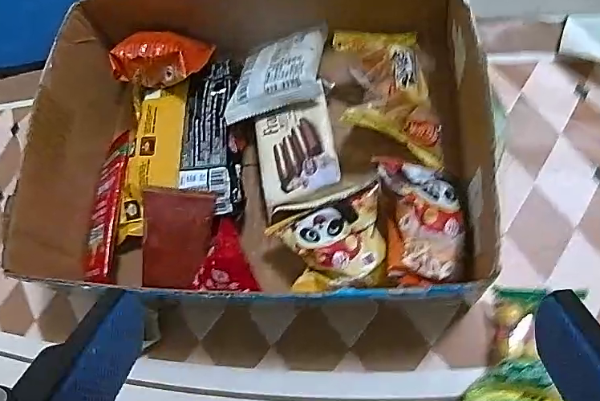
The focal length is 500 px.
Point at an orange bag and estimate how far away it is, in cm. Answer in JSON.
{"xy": [157, 55], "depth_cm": 38.2}
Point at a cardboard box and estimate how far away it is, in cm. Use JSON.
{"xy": [53, 123], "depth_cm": 36.7}
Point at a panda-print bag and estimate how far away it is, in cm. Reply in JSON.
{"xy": [338, 235], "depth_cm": 32.9}
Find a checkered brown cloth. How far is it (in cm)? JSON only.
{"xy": [574, 187], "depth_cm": 37.0}
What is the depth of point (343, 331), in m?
0.35
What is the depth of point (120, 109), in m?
0.46
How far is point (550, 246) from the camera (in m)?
0.35
